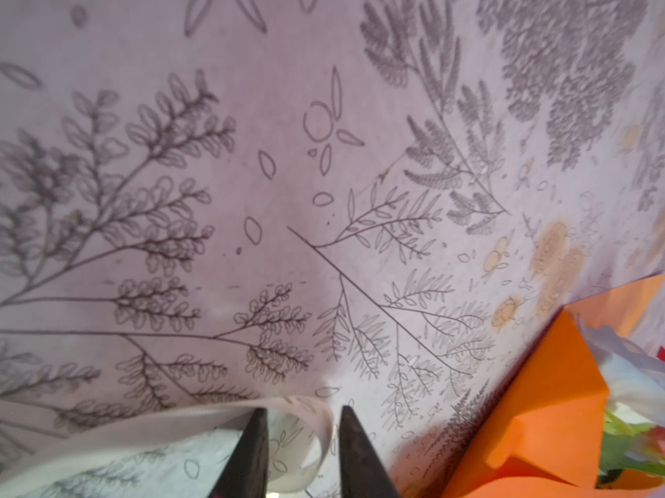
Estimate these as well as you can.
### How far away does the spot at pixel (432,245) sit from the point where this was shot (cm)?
Roughly 10.9 centimetres.

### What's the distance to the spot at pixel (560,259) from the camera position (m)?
Its depth is about 0.178 metres.

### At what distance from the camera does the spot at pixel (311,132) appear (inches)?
2.7 inches.

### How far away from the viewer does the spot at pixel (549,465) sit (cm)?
Estimated at 20.5 centimetres.

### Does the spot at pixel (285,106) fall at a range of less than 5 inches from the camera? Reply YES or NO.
YES.

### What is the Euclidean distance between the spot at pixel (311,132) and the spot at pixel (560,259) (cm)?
My estimate is 17.8 centimetres.

